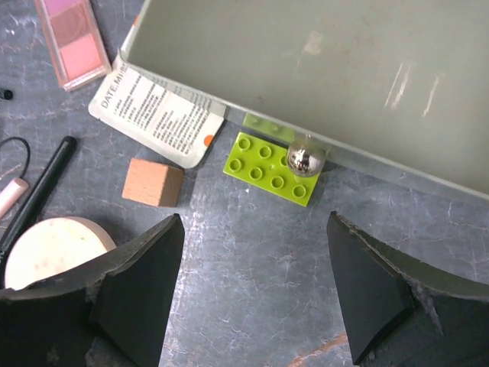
1. How far does the hand need to go straight ahead to be even with the green brick at pixel (256,164)?
A. 3.6 cm
B. 7.5 cm
B. 7.5 cm
